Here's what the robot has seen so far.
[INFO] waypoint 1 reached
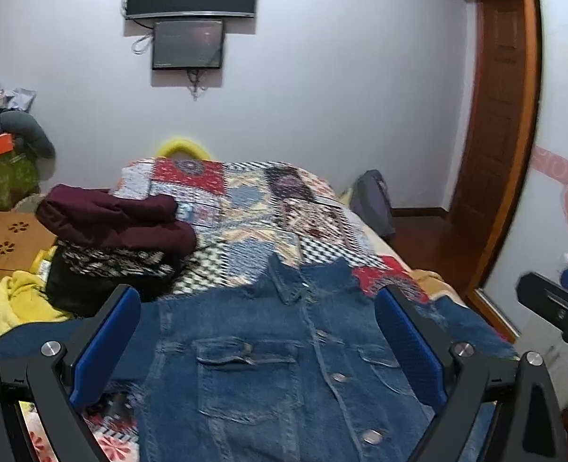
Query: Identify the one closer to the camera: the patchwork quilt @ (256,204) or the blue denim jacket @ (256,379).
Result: The blue denim jacket is nearer the lens.
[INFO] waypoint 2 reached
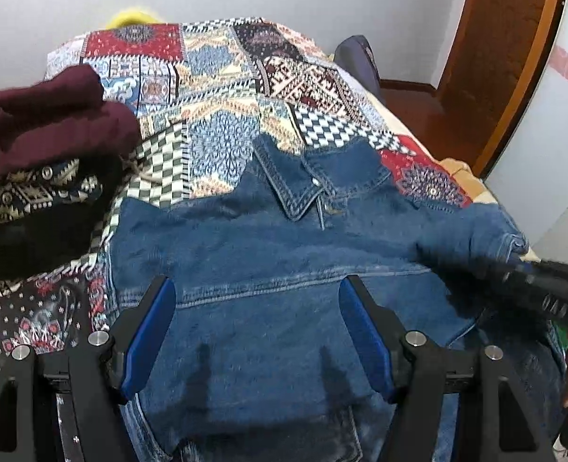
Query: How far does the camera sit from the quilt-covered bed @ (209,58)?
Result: The quilt-covered bed @ (209,58) sits about 56.4 cm away.
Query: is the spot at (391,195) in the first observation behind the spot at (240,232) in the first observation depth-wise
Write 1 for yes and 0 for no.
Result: 1
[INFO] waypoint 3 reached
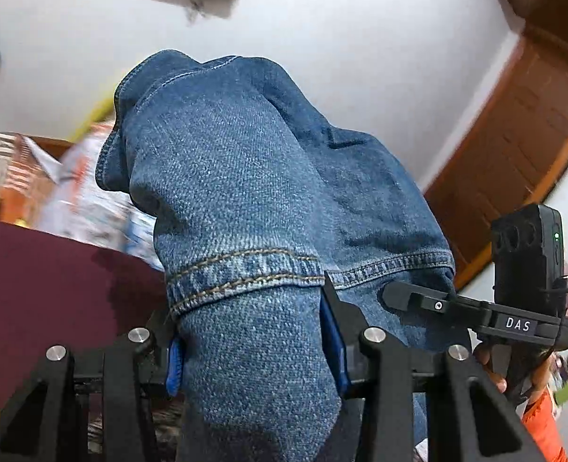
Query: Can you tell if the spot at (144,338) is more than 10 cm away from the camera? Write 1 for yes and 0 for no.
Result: 0
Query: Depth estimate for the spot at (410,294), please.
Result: About 16.0 cm from the camera.
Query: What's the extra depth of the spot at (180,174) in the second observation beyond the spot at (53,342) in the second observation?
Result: by 12.1 cm
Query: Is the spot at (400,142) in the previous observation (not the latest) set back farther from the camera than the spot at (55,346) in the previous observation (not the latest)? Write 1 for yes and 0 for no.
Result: 1
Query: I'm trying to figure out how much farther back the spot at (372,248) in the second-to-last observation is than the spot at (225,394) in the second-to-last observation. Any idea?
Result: Depth difference is 13.7 cm.
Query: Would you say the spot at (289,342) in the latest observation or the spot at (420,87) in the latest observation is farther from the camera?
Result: The spot at (420,87) in the latest observation is further away.
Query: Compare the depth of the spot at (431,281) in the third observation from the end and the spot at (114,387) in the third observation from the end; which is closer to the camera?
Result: That's the spot at (114,387) in the third observation from the end.
